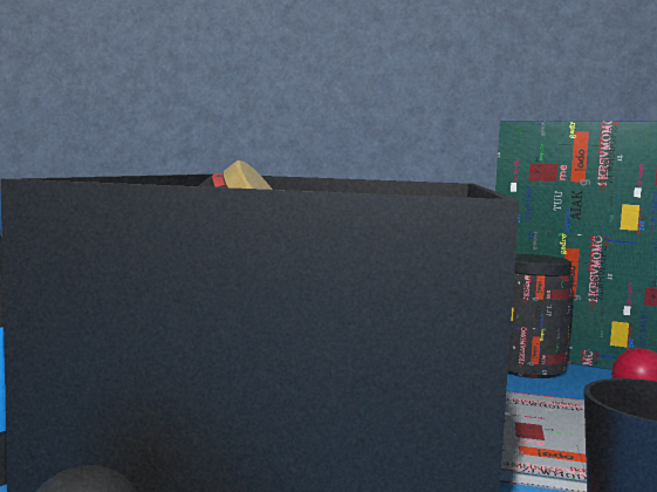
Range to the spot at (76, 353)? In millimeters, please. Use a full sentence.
The camera sees the spot at (76, 353) at a depth of 403 mm.
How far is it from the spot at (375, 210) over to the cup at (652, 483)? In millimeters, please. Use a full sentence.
The 3D distance between the spot at (375, 210) and the cup at (652, 483) comes to 200 mm.
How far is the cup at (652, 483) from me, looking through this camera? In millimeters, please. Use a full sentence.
The scene depth at the cup at (652, 483) is 346 mm.
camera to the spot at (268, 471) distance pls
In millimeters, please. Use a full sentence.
Looking through the camera, the spot at (268, 471) is about 393 mm away.
